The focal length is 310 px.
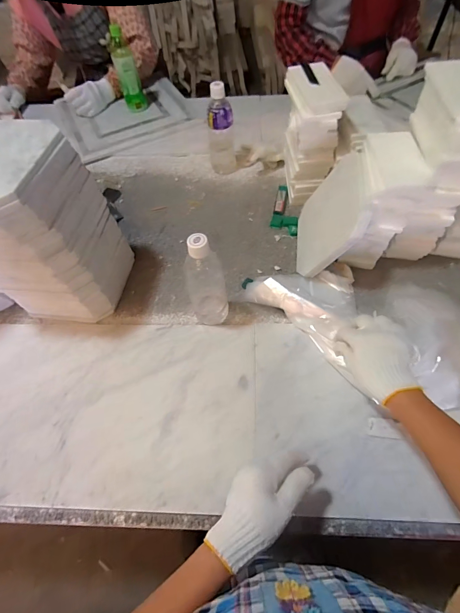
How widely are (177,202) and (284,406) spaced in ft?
1.895

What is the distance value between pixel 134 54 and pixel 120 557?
1731mm

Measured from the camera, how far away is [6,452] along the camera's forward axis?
49.7 centimetres

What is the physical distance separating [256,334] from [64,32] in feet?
4.360

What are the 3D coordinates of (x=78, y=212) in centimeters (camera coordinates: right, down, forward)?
(-24.0, -15.0, 49.0)

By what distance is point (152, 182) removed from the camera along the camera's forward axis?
858mm

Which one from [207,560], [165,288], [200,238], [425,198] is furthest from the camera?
[165,288]

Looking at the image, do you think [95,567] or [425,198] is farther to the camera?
[95,567]

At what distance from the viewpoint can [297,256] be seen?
68.6cm

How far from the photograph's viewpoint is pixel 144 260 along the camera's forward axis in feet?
2.333

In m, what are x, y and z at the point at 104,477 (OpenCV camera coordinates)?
(-0.189, 0.260, 0.468)

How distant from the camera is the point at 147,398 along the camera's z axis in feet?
1.730

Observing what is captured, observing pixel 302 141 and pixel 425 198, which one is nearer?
pixel 425 198

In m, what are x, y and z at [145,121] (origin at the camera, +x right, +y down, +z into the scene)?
(-0.278, -0.608, 1.013)

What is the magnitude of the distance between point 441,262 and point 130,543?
132.7 cm

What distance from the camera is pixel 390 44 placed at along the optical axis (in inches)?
42.54

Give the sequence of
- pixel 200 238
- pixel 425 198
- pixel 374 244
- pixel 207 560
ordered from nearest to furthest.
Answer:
1. pixel 207 560
2. pixel 200 238
3. pixel 425 198
4. pixel 374 244

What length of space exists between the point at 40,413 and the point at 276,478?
40.7cm

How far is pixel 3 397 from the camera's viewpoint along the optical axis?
0.539 m

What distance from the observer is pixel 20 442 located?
1.651ft

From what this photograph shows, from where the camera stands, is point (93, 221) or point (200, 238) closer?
point (200, 238)

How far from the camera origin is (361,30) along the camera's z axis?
98.6cm

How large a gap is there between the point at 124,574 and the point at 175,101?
1.639m
